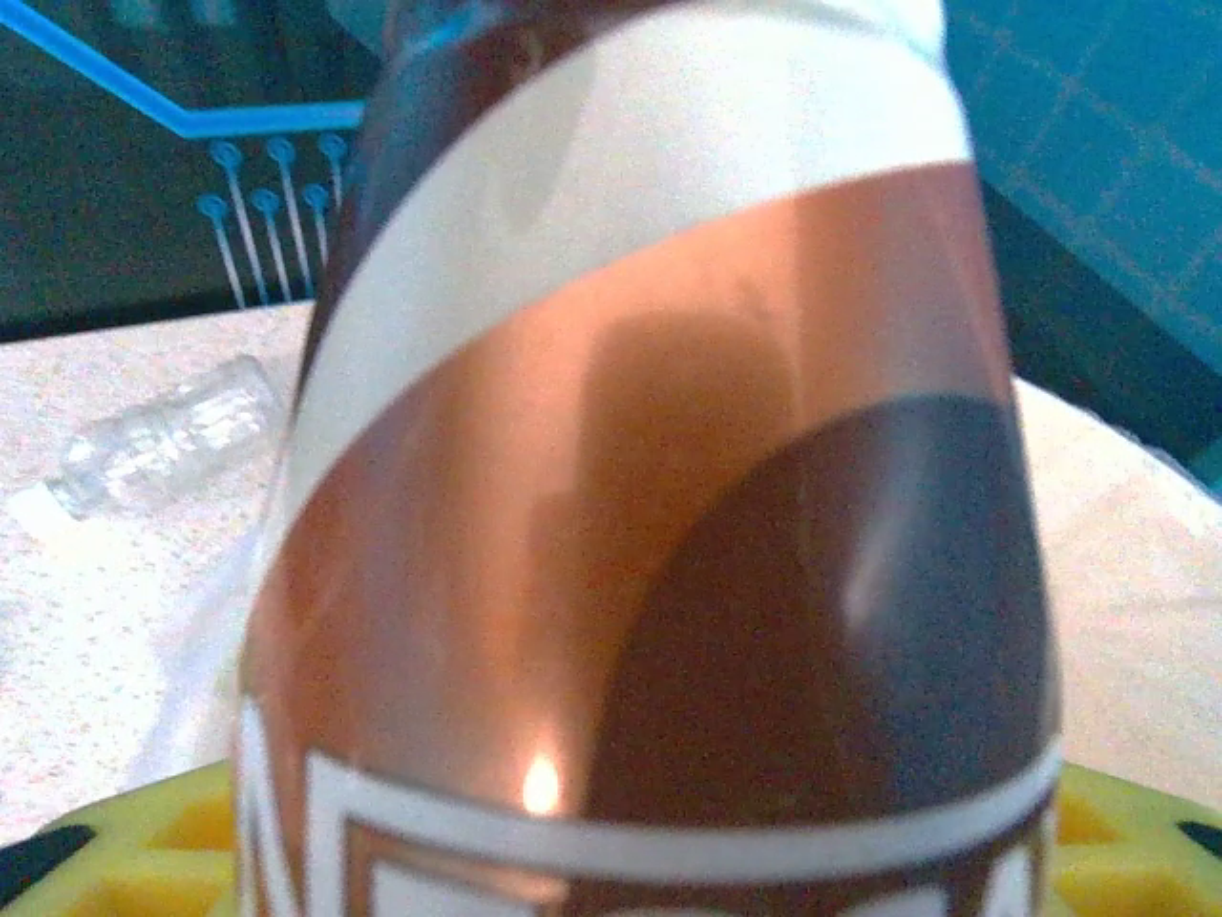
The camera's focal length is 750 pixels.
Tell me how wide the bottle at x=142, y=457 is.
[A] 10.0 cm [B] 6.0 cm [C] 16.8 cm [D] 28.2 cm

B

